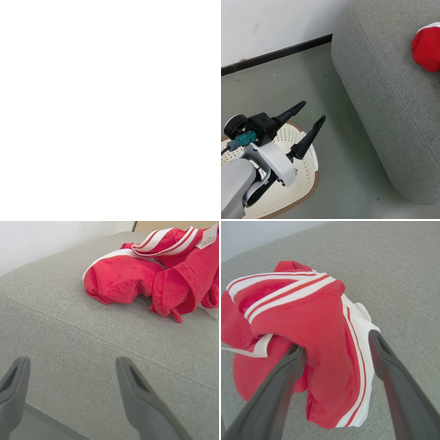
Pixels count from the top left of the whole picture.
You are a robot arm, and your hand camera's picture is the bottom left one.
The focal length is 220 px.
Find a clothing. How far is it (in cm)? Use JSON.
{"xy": [162, 272], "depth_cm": 33.7}
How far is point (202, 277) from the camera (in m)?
0.32
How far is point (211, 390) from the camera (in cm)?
29.9
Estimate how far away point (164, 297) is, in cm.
33.3
